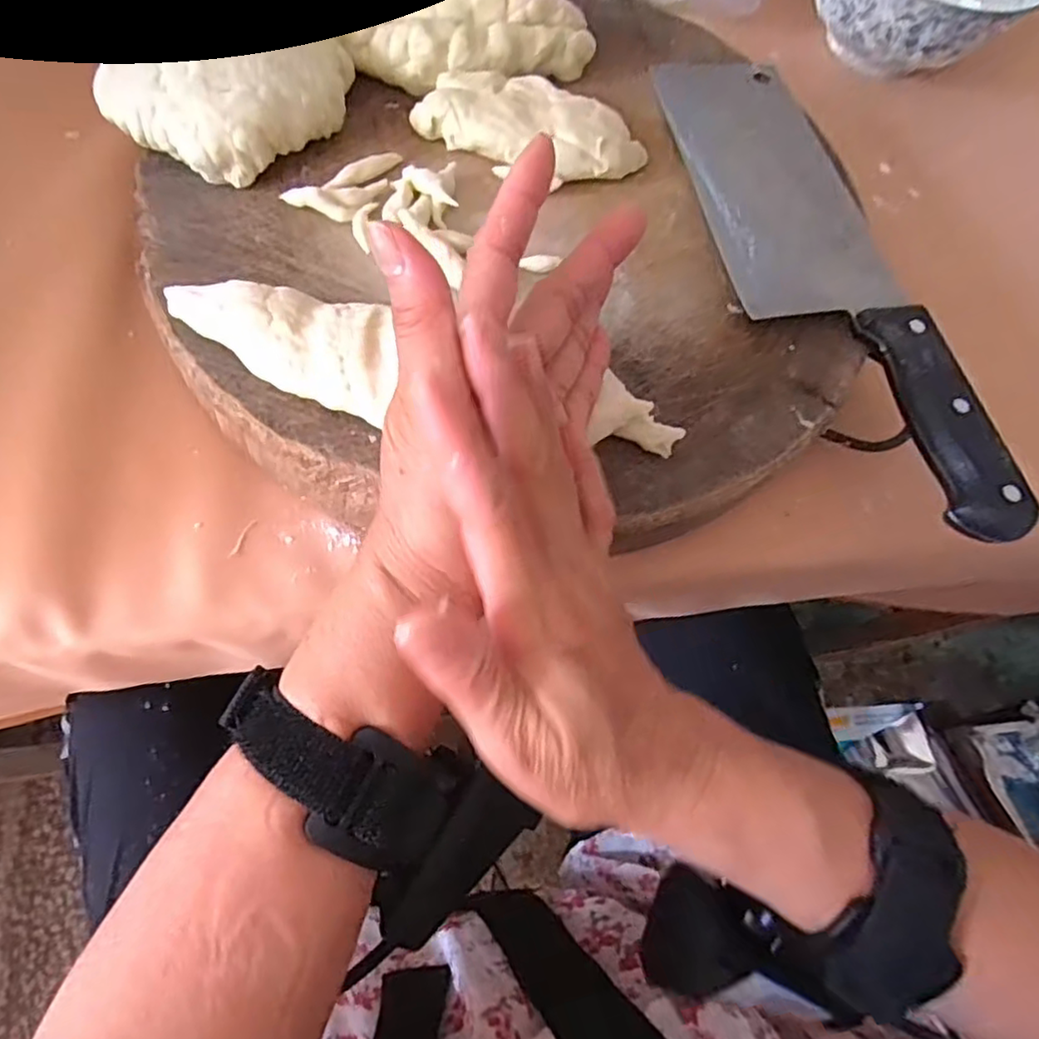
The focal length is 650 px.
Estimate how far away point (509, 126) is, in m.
0.31
